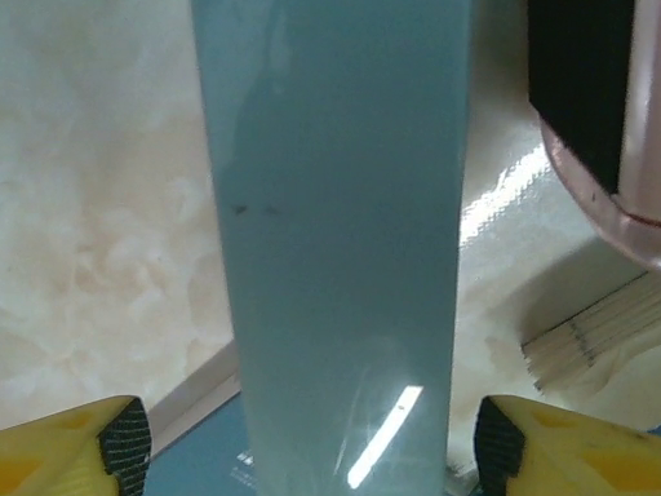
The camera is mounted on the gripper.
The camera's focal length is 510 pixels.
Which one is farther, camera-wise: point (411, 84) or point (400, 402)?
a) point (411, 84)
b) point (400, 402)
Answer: b
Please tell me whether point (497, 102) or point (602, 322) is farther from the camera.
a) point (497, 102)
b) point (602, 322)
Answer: b
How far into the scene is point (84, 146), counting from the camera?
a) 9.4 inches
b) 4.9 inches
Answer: b
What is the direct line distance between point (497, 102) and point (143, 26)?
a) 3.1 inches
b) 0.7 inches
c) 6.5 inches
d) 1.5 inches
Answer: a
